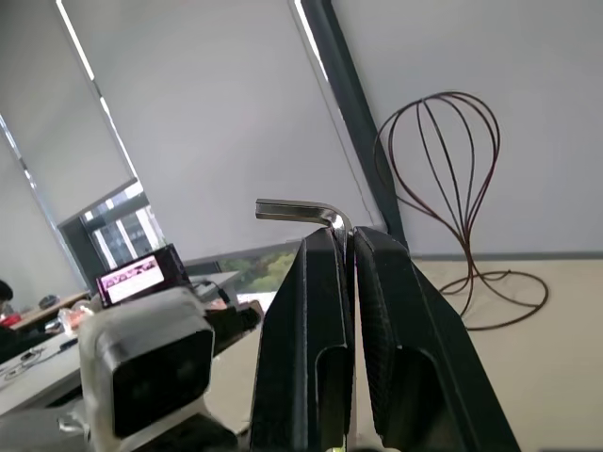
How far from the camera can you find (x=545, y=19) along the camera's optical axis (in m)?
0.506

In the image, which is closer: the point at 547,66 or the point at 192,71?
the point at 547,66

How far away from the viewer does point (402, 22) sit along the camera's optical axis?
649 millimetres

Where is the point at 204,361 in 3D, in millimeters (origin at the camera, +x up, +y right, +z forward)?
(-62, -41, 166)

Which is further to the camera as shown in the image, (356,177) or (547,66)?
(356,177)

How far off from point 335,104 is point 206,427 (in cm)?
74.3

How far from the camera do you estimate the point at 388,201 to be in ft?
2.787

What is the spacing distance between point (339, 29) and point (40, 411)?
2.497 ft

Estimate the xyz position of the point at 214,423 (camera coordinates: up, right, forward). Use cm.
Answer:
(-8.9, -3.7, 16.5)

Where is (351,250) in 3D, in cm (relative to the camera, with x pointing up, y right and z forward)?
(-0.7, 1.4, 9.4)

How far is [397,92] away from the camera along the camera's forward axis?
70.4cm

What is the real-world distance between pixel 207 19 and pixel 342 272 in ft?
3.439

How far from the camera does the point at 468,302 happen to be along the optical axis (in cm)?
49.4

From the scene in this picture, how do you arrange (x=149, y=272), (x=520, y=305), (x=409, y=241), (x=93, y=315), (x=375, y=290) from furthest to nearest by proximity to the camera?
(x=149, y=272) > (x=409, y=241) > (x=520, y=305) > (x=93, y=315) > (x=375, y=290)

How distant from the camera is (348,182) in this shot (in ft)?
2.893

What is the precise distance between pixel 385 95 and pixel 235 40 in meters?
0.430

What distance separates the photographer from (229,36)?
0.922m

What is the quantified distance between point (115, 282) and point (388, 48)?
3.823ft

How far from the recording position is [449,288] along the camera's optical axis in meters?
0.553

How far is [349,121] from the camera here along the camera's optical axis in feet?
2.609

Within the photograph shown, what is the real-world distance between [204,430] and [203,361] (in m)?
0.029

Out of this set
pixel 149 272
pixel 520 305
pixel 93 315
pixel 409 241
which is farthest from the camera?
pixel 149 272

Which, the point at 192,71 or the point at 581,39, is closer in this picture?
the point at 581,39
